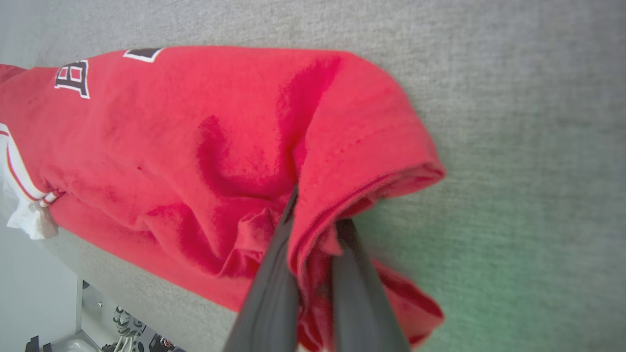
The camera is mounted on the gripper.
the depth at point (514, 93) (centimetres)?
about 7.1 centimetres
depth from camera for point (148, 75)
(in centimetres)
about 12.4 centimetres
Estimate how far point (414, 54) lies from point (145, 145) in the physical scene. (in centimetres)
about 13.3 centimetres
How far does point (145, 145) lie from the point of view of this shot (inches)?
about 4.9 inches
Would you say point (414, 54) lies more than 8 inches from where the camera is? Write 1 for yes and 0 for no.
0
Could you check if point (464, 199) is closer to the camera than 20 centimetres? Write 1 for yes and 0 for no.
1
